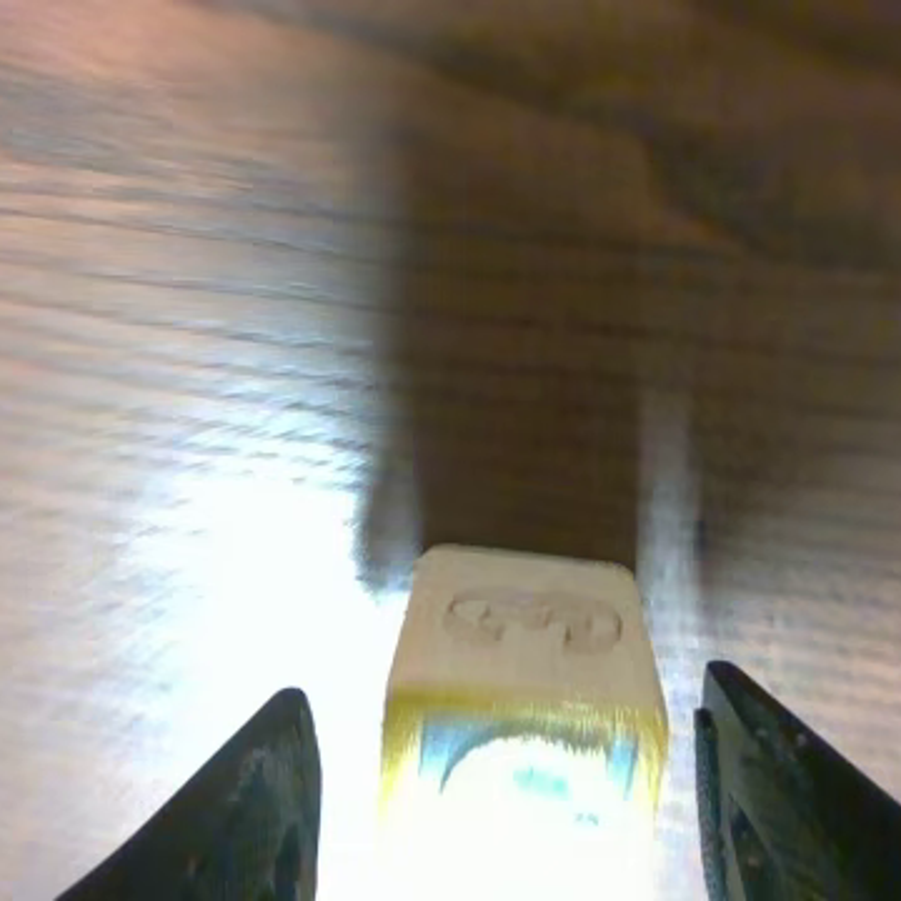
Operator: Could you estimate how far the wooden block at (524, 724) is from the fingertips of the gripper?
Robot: 0.5 inches
